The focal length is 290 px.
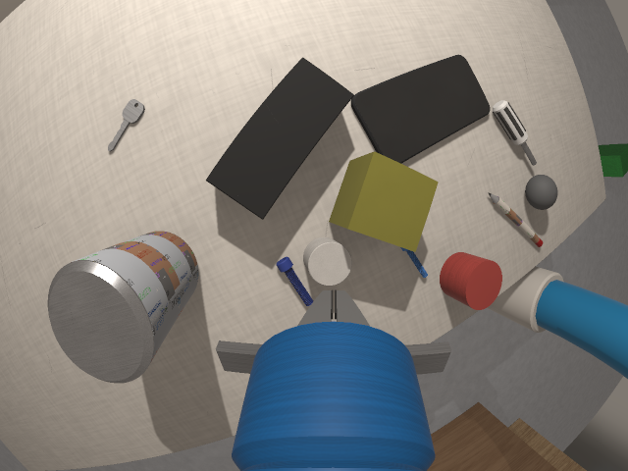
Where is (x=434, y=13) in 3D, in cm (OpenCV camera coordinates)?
(12.8, -24.9, 23.3)

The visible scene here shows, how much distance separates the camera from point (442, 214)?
26.3 centimetres

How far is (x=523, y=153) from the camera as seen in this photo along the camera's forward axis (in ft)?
0.906

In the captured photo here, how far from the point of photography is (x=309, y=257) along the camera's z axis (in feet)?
0.711

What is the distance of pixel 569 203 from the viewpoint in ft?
1.004

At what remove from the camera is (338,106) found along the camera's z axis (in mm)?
194

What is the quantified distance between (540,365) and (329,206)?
226.0 centimetres

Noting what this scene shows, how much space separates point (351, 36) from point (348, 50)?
0.055ft

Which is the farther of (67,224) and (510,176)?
(510,176)

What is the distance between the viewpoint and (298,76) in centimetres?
18.5

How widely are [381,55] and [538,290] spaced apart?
33.8cm

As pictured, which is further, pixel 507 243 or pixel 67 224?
pixel 507 243

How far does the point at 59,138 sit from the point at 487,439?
6.332ft

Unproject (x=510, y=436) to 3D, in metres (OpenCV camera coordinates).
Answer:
(1.043, 1.105, 1.031)

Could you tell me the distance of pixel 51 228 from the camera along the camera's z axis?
196 millimetres

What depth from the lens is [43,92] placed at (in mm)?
173
